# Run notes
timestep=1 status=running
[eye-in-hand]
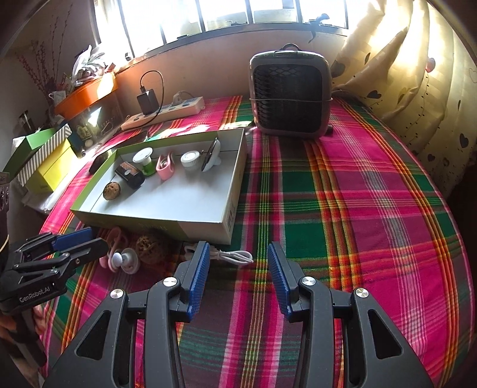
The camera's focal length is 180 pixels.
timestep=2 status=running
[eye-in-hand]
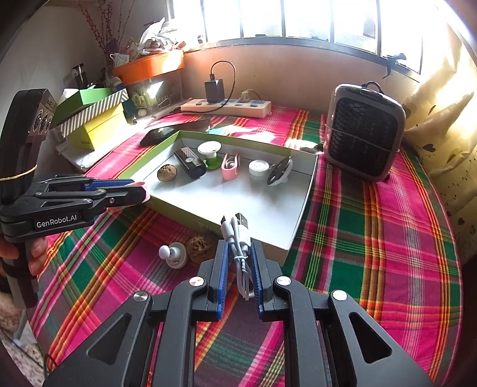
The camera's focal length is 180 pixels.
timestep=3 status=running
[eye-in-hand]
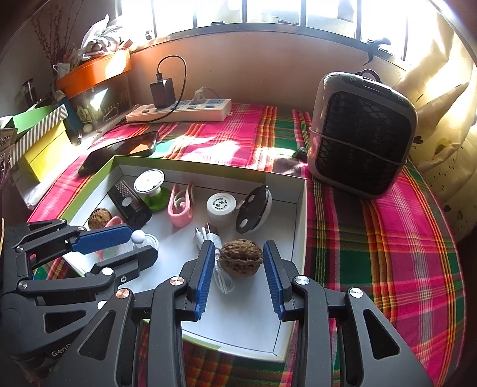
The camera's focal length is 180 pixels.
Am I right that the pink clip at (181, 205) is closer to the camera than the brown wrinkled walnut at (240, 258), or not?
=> nope
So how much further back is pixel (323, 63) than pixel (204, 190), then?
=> Pixel (323, 63) sits 11 centimetres further back.
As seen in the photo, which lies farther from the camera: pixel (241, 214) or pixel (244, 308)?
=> Pixel (241, 214) is farther.
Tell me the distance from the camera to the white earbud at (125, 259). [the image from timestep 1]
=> 14 centimetres.
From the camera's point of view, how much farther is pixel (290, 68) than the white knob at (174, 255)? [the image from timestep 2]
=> 26 centimetres farther.
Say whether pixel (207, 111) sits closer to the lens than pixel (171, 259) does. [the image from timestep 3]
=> nope
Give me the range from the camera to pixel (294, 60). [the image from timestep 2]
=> 39 centimetres.
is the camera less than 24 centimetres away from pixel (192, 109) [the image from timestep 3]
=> nope
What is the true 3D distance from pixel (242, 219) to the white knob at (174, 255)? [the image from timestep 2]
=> Best guess: 7 centimetres.
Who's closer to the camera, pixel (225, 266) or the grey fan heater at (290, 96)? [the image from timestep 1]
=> Pixel (225, 266) is closer to the camera.
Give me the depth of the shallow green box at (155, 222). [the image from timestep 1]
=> That's 15 centimetres.
